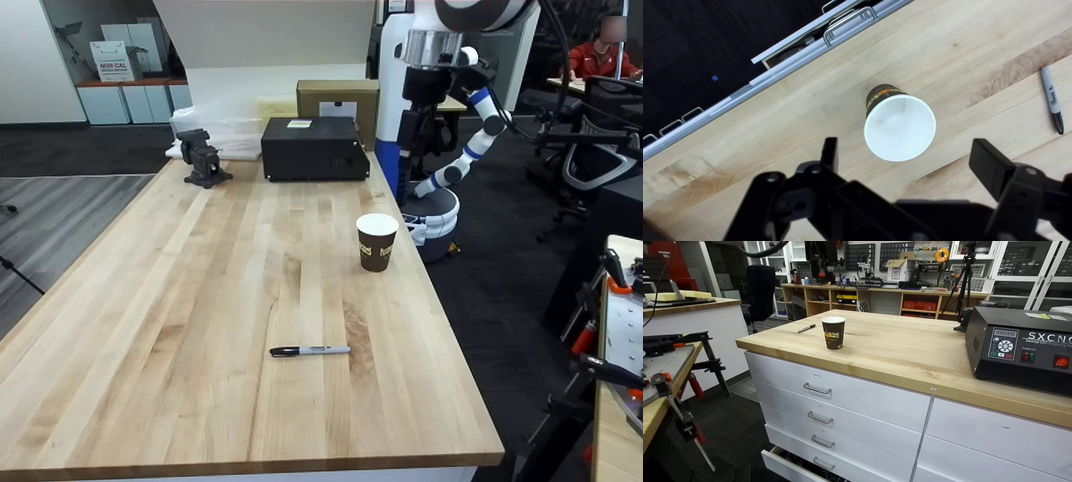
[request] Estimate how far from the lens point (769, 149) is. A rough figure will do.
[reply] 16 in
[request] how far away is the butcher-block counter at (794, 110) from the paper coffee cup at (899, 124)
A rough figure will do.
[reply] 7 in
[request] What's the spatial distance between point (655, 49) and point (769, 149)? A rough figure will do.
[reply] 42 in
